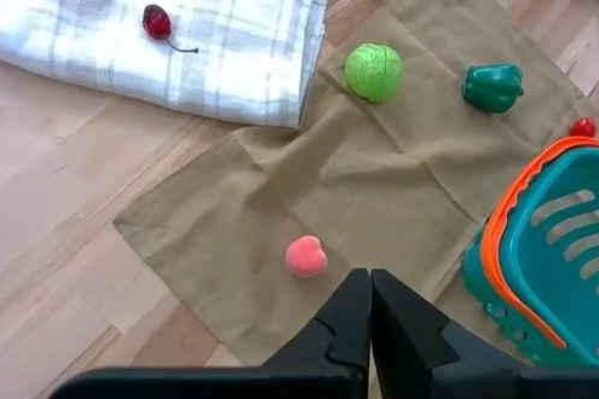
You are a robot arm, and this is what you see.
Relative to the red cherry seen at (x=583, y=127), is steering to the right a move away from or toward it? toward
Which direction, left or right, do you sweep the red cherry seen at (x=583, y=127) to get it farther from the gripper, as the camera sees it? right
